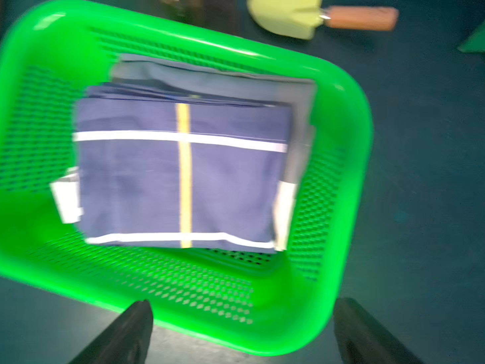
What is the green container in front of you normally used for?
It is normally used for holding, storing or carrying things such as laundry.
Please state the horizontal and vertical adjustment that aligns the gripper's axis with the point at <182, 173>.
Left 59 millimeters; up 1 millimeter.
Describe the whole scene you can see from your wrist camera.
A bright green plastic basket sits on a dark surface, holding folded cloths, with a navy one with white and yellow stripes on top. Above the basket is a yellow tool with an orange-brown handle. The dark tips of a gripper show at the bottom edge.
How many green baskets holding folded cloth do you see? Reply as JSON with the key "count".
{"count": 1}
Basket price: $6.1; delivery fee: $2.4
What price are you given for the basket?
$6.1
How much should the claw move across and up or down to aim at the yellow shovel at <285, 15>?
Right 66 millimeters; up 157 millimeters.
